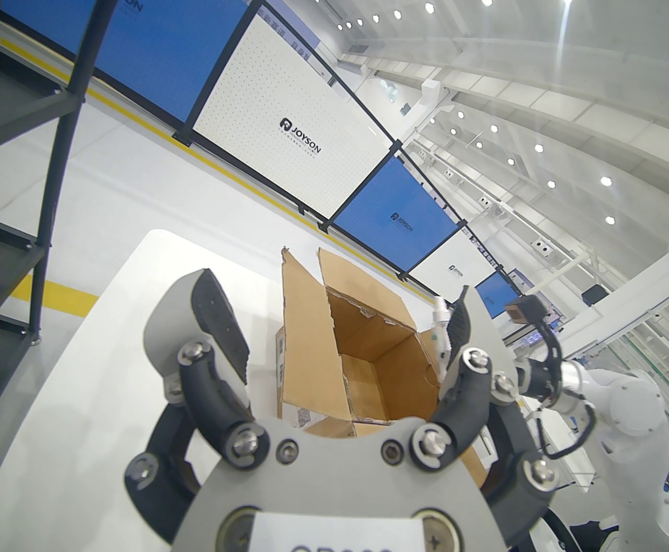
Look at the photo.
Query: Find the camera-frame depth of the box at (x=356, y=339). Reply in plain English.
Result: The box at (x=356, y=339) appears at a camera distance of 2 feet.
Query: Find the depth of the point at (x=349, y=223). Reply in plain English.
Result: The point at (x=349, y=223) appears at a camera distance of 9 feet.
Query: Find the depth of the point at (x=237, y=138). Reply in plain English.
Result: The point at (x=237, y=138) appears at a camera distance of 7 feet.
